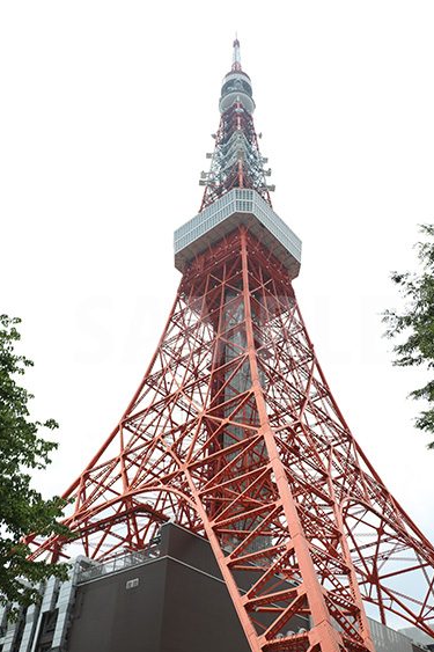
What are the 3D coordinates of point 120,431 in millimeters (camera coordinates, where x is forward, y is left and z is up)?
(25302, 4462, -4893)

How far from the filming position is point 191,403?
80.4 feet

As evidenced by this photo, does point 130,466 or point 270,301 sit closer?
point 130,466

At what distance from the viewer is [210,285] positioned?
32.1 m

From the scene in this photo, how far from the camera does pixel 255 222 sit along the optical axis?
31345mm

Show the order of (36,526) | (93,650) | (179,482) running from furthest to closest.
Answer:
(179,482) > (93,650) > (36,526)

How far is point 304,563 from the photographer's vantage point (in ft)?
42.1

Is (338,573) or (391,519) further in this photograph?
(391,519)

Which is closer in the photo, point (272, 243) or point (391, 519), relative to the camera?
point (391, 519)

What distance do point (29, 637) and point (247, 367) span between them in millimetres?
15954

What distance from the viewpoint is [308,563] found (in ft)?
42.1

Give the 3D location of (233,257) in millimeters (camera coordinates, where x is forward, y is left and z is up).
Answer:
(31056, -927, 3894)

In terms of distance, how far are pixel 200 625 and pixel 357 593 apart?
463 cm

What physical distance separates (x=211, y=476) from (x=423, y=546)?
9.45 m

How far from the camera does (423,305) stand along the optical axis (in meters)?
11.1

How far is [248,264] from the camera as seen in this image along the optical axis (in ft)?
100

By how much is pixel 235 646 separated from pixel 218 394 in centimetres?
1050

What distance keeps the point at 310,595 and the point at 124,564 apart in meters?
7.74

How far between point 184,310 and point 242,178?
10.9m

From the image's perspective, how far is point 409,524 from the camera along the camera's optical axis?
24.2 m

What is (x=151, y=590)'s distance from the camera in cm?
1556

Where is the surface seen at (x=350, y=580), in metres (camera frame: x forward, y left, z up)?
(14.91, -3.66, -7.00)

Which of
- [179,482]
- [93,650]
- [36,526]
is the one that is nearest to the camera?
[36,526]
